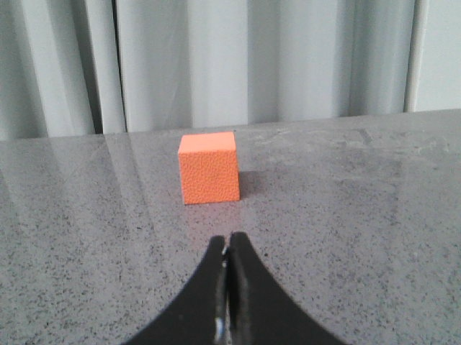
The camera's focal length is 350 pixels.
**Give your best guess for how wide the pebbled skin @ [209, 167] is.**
60 mm

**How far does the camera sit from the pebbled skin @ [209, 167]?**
362 mm

